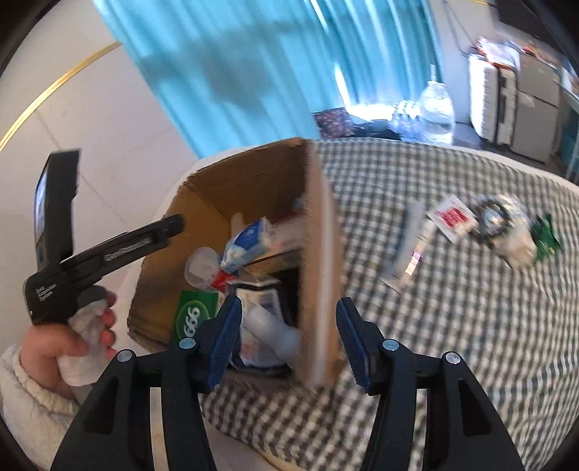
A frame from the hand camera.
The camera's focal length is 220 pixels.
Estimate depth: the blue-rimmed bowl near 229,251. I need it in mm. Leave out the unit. Not visible.
How far is pixel 383,126 from me, looking through this camera? I need it in mm. Leave out the unit. 1370
For this photo, is pixel 298,104 or the red-and-white sachet closer to the camera? red-and-white sachet
Find a checked bedspread and give the pixel. 470,326
Find a white bottle. Give the pixel, then the depth in mm. 273,331, 231 mm
